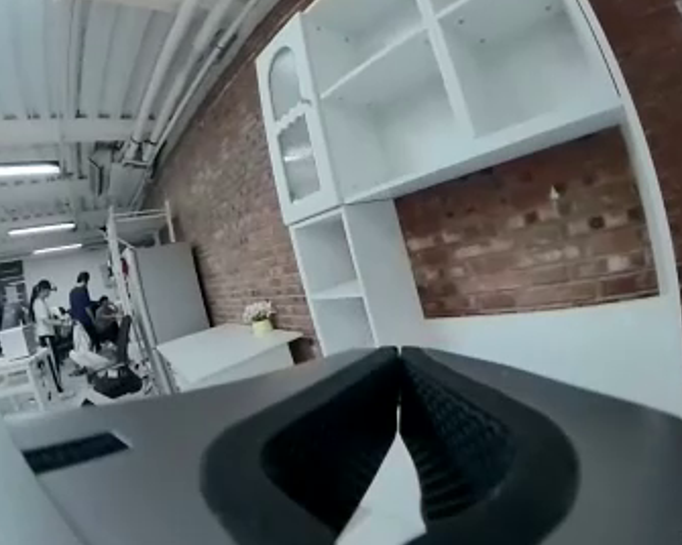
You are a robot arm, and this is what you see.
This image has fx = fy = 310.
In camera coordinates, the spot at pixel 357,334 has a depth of 1136 mm.
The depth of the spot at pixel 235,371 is 1440 mm.
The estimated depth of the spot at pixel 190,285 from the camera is 2747 mm.
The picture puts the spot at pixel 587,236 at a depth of 643 mm.
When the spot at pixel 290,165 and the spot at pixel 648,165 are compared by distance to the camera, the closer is the spot at pixel 648,165.
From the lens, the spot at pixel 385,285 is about 907 mm away.
